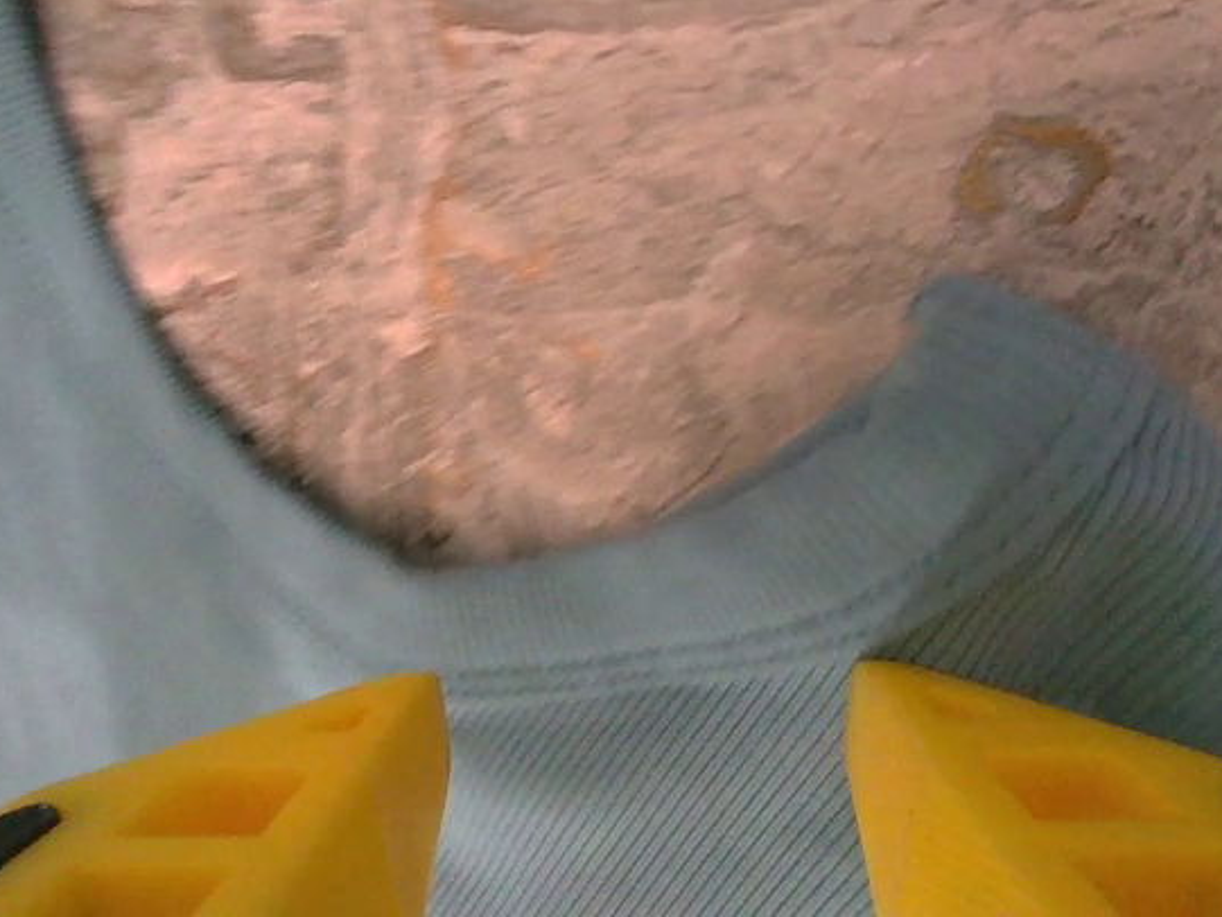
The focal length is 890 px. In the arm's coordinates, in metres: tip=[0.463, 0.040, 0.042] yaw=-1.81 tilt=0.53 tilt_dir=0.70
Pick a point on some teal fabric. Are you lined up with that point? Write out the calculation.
Teal fabric: pixel (1019, 516)
Spot straight below the gripper: (694, 657)
Gap right in the picture ≈ 0.035 m
Gap up in the picture ≈ 0.022 m
Picture right, in the arm's axes = (cos(yaw), sin(yaw)) = (cos(-1.81), sin(-1.81)) = (-0.237, -0.972)
Picture up, in the arm's axes = (-sin(yaw), cos(yaw)) = (0.972, -0.237)
Move = gap right × picture right + gap up × picture up = 0.035 × (-0.237, -0.972) + 0.022 × (0.972, -0.237) = (0.013, -0.039) m
Target = tip + move = (0.463, 0.040) + (0.013, -0.039) = (0.476, 0.001) m
Distance to move = √(0.013² + (-0.039)²) = 0.041 m
Lined up (within 0.02 m)? 0.041 ≥ 0.02, so no
